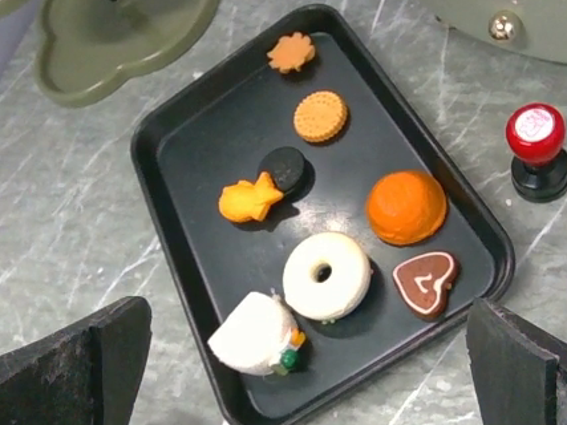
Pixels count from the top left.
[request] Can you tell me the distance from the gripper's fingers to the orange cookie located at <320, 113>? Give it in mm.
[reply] 379
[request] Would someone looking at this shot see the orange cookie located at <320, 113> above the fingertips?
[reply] yes
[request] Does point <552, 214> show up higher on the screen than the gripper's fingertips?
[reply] yes
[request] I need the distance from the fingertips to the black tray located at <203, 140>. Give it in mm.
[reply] 444
